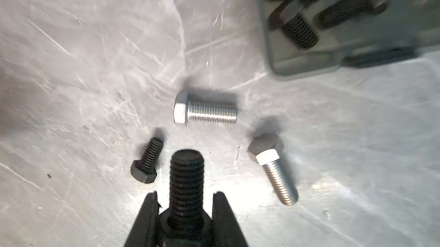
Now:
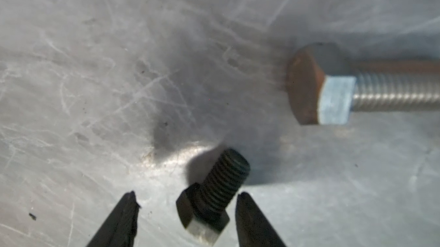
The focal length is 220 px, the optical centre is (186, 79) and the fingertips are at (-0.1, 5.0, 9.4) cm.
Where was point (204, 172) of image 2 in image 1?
[143, 152]
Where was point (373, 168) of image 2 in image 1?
[218, 155]
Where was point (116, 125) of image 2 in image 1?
[104, 123]
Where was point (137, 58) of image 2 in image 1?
[117, 90]
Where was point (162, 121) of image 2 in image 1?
[125, 122]
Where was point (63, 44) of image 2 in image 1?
[86, 81]
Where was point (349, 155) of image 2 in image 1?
[207, 146]
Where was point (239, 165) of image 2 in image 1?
[159, 144]
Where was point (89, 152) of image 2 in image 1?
[88, 136]
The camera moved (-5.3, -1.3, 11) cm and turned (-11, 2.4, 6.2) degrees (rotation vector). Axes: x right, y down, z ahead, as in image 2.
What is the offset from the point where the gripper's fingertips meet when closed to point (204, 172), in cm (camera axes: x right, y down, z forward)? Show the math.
Match in image 1: (143, 152)
Lens distortion: small
Corrected for the turn = (143, 152) rotated by (11, -2.4, -6.2) degrees = (141, 112)
Parallax in x = 141 - 204 = -63 px
Pixels from centre = 141 - 186 = -45 px
Depth = (focal length * move right - pixels from centre * move ahead) / parallax = (220 * (-5.3) - (-45) * 11) / (-63) = (-1166 - (-495)) / (-63) = -671 / (-63) = 10.7 cm
Right of the camera ~ 0.9 cm
Down from the camera ~ 4.3 cm
Offset = (right, down, depth) - fingertips = (0.9, 4.3, 10.7) - (-0.1, 5.0, 9.4) = (1.0, -0.7, 1.3) cm
Between the fingers? maybe
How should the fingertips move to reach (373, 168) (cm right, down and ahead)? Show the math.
Match in image 1: (218, 155)
Lens distortion: small
Corrected for the turn = (218, 155) rotated by (11, -2.4, -6.2) degrees = (213, 107)
Parallax in x = 213 - 373 = -160 px
Pixels from centre = 213 - 186 = 27 px
Depth = (focal length * move right - pixels from centre * move ahead) / parallax = (220 * (-5.3) - 27 * 11) / (-160) = (-1166 - 297) / (-160) = -1463 / (-160) = 9.1 cm
Right of the camera ~ 7.8 cm
Down from the camera ~ 3.5 cm
Offset = (right, down, depth) - fingertips = (7.8, 3.5, 9.1) - (-0.1, 5.0, 9.4) = (7.9, -1.5, -0.3) cm
Between the fingers? no
